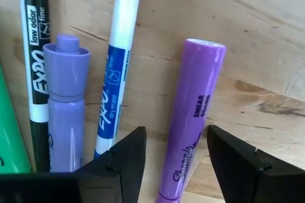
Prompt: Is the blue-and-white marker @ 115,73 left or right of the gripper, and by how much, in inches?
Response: left 1.2 in

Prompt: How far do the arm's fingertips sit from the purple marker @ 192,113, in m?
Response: 0.027 m

